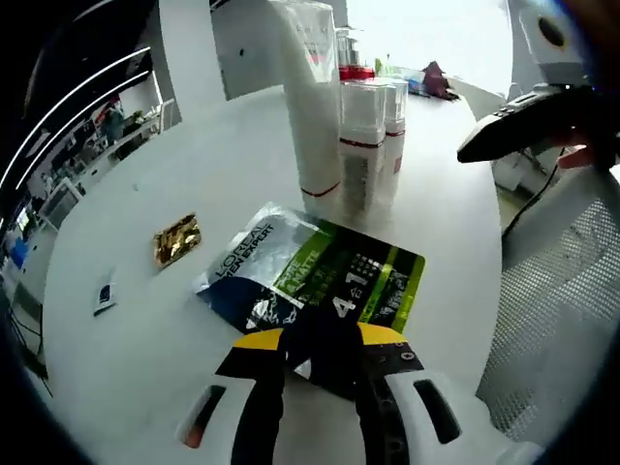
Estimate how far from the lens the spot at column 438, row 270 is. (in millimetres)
Roughly 145 millimetres from the viewpoint.

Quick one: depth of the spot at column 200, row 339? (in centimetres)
12.1 centimetres from the camera.

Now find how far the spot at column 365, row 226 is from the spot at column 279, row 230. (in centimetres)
Estimated: 7.8 centimetres.

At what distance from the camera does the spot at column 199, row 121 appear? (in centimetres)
About 62.9 centimetres from the camera.

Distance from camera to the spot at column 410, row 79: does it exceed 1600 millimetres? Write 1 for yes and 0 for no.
0

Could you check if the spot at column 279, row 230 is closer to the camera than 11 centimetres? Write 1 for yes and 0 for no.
0

